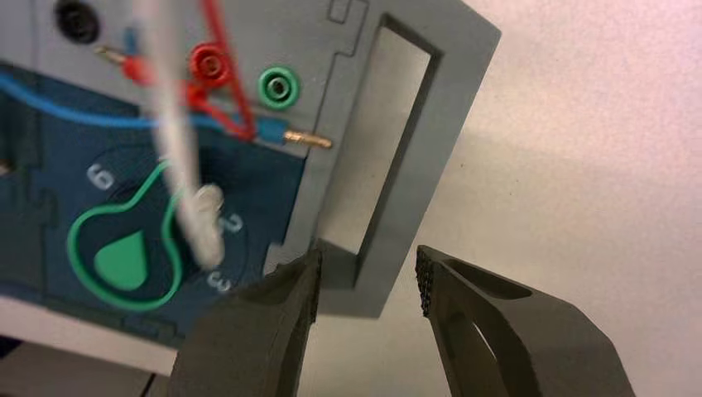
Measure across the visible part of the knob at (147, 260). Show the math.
Actual span ~ 3.9 cm
Edge pixels: (109, 201), (171, 297)
Apparent span = sqrt((171 - 109)**2 + (297 - 201)**2) = 114 px
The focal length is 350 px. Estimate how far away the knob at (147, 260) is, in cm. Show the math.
Distance = focal length * actual span / apparent span = 350 * 3.9 / 114 = 12.0 cm
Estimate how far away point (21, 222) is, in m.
0.143
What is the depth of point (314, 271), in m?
0.119
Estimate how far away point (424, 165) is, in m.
0.123
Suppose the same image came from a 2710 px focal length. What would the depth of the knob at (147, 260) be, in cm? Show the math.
Distance = focal length * actual span / apparent span = 2710 * 3.9 / 114 = 92.7 cm
